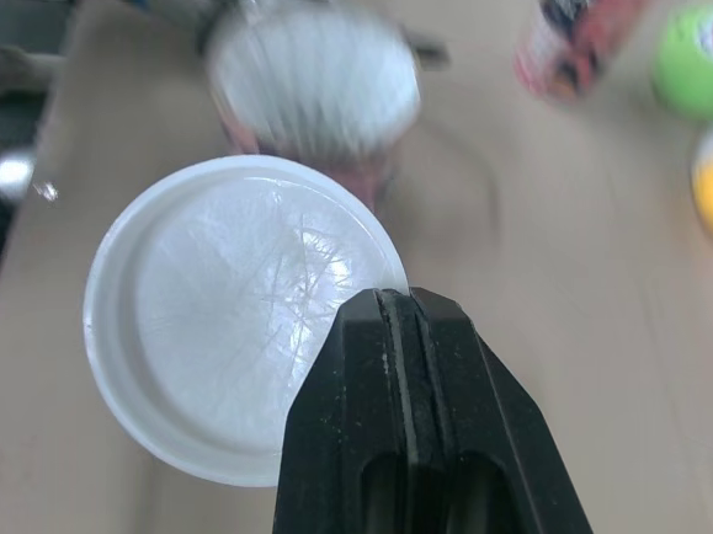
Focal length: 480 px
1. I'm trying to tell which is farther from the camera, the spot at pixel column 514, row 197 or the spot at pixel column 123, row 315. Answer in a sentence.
Of the two, the spot at pixel column 514, row 197 and the spot at pixel column 123, row 315, the farther is the spot at pixel column 514, row 197.
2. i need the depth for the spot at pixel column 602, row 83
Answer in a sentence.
The depth of the spot at pixel column 602, row 83 is 37.2 cm.
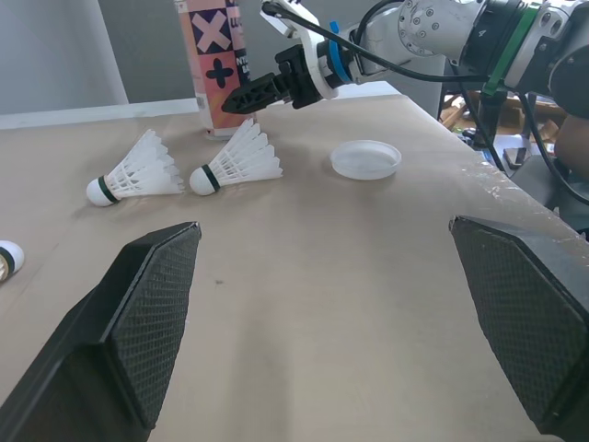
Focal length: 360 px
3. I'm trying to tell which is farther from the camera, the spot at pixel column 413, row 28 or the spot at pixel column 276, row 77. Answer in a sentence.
Of the two, the spot at pixel column 413, row 28 and the spot at pixel column 276, row 77, the farther is the spot at pixel column 276, row 77.
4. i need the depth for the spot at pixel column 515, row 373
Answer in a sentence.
The depth of the spot at pixel column 515, row 373 is 7.2 cm.
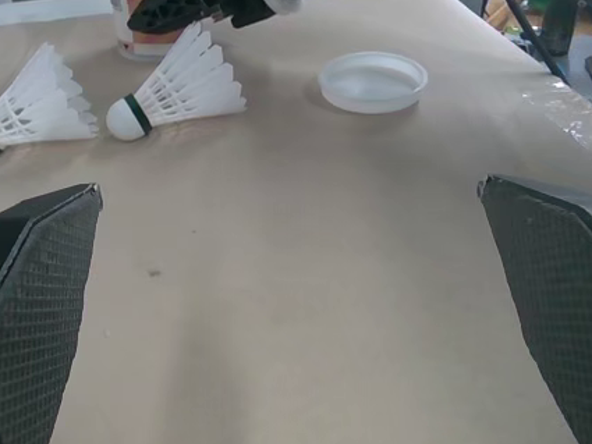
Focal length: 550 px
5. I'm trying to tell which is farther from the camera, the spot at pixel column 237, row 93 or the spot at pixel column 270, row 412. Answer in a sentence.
Of the two, the spot at pixel column 237, row 93 and the spot at pixel column 270, row 412, the farther is the spot at pixel column 237, row 93.
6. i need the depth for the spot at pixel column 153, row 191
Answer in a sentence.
The depth of the spot at pixel column 153, row 191 is 28.6 cm.
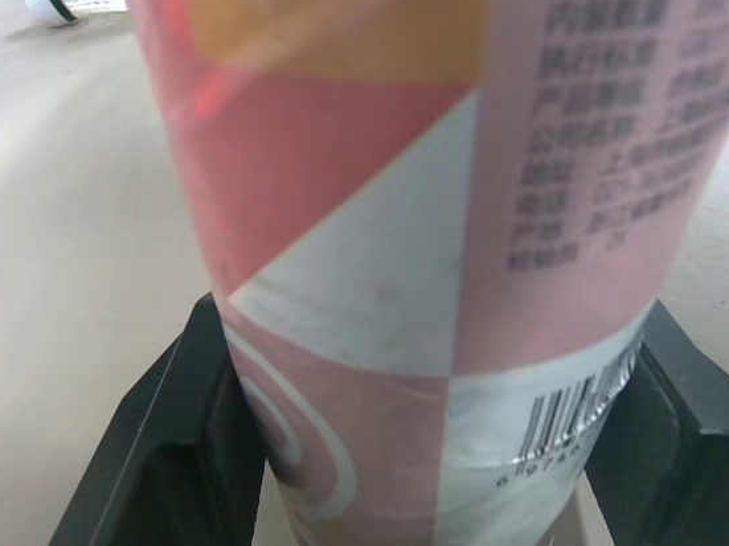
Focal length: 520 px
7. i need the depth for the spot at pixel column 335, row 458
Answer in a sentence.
The depth of the spot at pixel column 335, row 458 is 5.8 cm.
